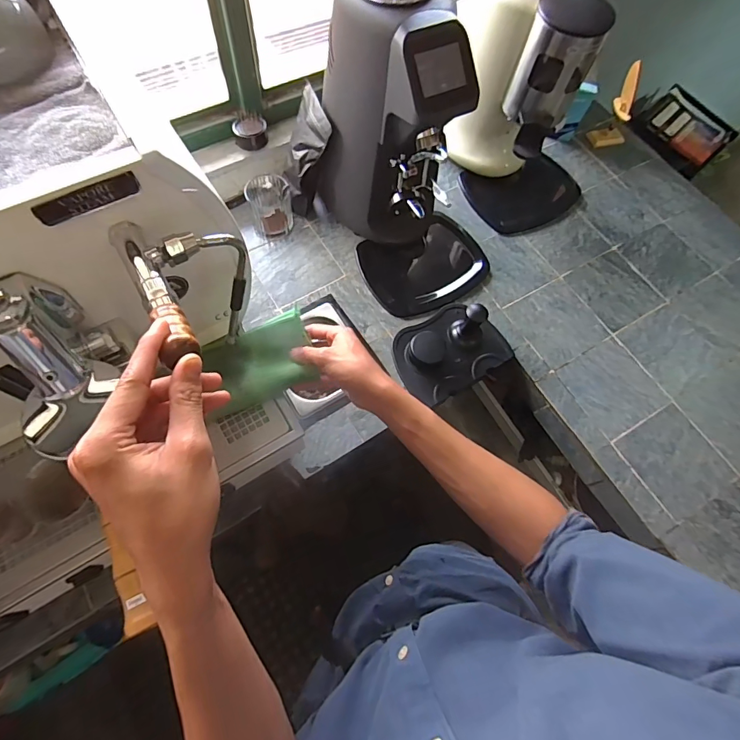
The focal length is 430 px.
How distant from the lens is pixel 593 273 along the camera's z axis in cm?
86.0

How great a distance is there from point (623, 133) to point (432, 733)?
1.185 metres

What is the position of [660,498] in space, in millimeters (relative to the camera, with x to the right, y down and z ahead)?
(461, 203, 711)

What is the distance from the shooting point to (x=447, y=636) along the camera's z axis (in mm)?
434

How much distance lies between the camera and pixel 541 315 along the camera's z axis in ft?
2.688

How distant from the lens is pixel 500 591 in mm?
540

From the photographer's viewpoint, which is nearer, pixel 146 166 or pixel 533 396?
pixel 146 166

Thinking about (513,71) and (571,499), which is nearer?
(513,71)

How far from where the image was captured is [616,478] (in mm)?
722

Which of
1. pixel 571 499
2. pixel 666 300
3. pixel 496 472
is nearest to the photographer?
pixel 496 472

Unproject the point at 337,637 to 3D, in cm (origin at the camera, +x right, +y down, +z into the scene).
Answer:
(-4.0, 31.5, 52.2)

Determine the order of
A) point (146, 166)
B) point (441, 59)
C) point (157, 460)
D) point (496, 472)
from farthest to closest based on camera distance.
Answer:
1. point (441, 59)
2. point (496, 472)
3. point (146, 166)
4. point (157, 460)

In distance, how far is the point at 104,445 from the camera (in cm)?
24.2

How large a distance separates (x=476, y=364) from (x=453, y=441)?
314 mm

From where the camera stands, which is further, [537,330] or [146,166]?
[537,330]

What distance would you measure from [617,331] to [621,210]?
0.987 feet

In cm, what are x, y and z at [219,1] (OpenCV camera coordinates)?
(-23.3, -57.1, 62.9)

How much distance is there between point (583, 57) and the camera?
67.3cm

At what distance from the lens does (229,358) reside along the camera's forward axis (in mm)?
546

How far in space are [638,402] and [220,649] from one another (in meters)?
0.748

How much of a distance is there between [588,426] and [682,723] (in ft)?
1.786

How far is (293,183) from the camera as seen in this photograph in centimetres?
79.9

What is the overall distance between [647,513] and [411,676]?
0.516 metres
